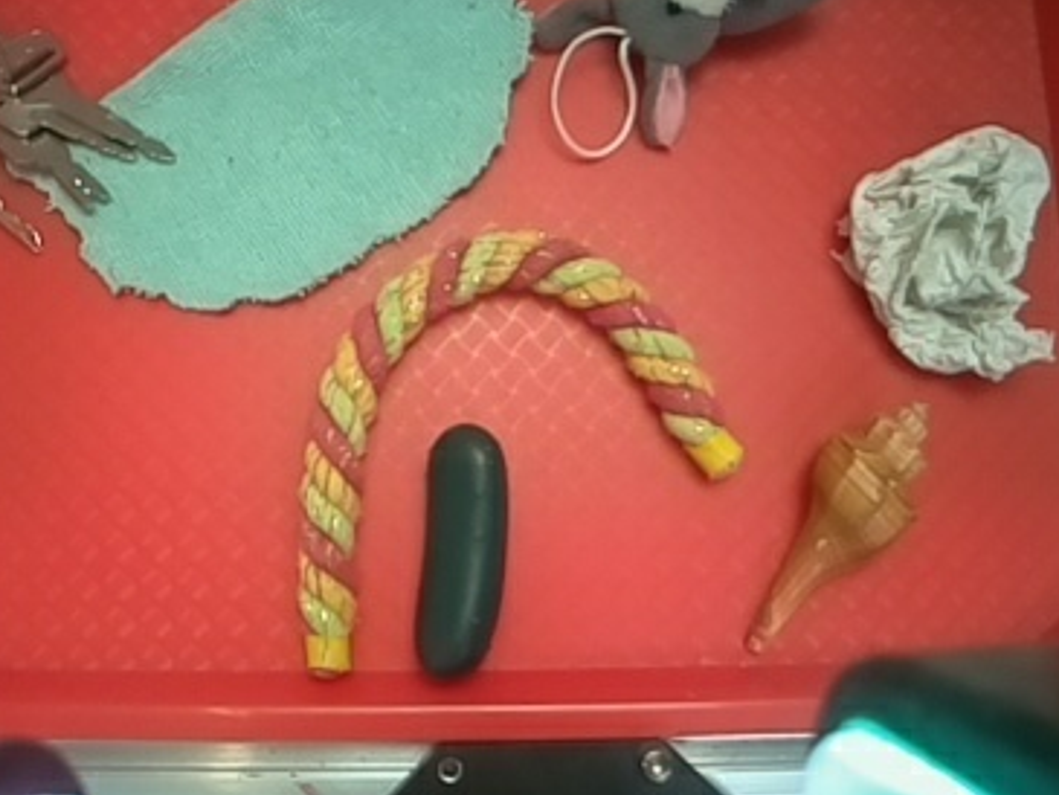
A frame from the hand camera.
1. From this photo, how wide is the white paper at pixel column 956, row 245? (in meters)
Just about 0.056m.
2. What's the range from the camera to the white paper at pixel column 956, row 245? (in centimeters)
Maybe 29.5cm.
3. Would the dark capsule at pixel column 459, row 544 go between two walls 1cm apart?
No
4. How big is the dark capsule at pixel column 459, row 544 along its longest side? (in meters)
Somewhere around 0.075m.
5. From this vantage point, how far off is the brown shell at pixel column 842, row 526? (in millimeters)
Its depth is about 283mm.
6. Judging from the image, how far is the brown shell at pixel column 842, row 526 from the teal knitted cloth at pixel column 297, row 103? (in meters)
My estimate is 0.218m.
